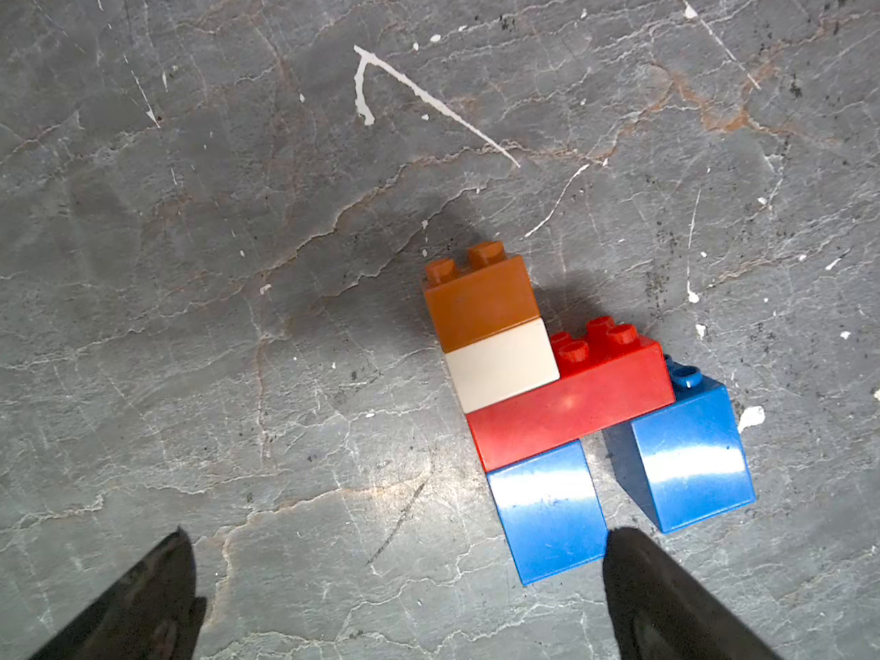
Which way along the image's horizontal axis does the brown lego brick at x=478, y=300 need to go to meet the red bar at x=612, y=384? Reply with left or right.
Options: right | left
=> right
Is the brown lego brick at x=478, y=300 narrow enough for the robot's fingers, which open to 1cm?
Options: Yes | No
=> No
